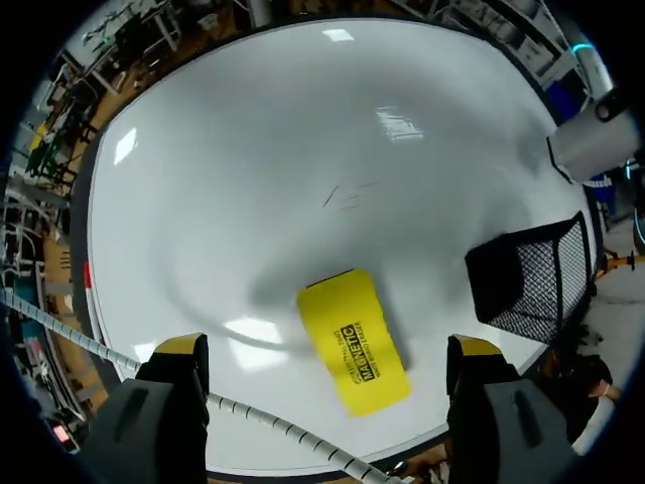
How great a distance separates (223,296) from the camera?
0.15 meters

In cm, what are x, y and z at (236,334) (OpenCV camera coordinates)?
(-7.5, 7.2, 15.3)

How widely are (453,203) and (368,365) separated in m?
0.15

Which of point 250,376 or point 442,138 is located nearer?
point 250,376

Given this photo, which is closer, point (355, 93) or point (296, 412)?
point (296, 412)

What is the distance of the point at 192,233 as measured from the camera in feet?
0.53

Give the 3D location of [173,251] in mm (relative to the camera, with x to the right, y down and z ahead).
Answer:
(-141, 4, 158)

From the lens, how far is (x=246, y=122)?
170 millimetres

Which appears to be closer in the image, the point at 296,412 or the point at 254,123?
the point at 296,412

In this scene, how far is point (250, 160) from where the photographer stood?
166 mm

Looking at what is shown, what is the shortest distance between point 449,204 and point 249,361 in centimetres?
21.9

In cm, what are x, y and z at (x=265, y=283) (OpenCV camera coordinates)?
(-4.8, 2.8, 15.7)

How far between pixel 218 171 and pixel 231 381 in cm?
18.9

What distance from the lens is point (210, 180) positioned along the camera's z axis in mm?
164

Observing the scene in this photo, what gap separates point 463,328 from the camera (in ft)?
0.50

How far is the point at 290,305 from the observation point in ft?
0.51

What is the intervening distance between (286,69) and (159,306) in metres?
0.29

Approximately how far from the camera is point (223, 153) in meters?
0.17

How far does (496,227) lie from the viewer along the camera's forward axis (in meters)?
0.16

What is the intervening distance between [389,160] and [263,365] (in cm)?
20.2

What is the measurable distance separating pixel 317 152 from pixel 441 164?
4.50 inches
